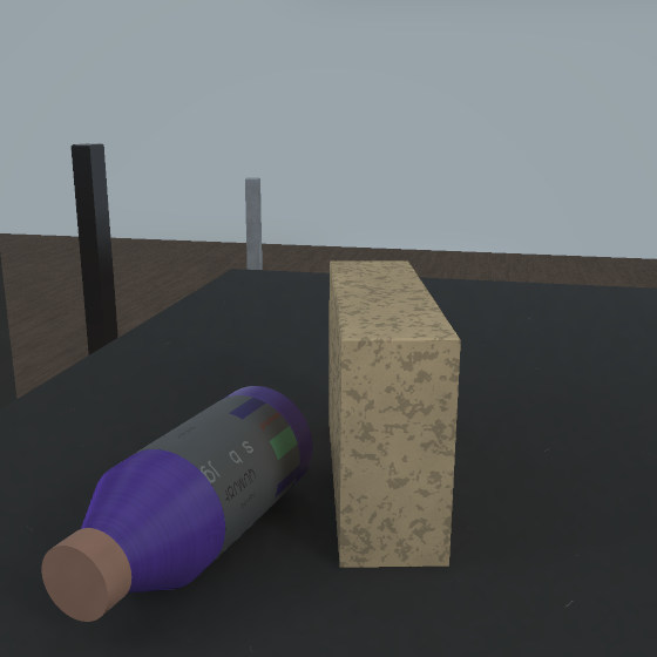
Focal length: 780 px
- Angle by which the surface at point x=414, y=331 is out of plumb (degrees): 90 degrees
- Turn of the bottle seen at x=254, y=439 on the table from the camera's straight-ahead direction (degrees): 24 degrees
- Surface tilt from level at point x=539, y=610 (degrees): 0 degrees
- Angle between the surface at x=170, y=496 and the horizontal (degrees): 47 degrees
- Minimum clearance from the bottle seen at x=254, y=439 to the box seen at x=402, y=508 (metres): 0.01 meters
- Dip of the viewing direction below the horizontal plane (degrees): 16 degrees
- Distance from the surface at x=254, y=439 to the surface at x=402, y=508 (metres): 0.07 meters
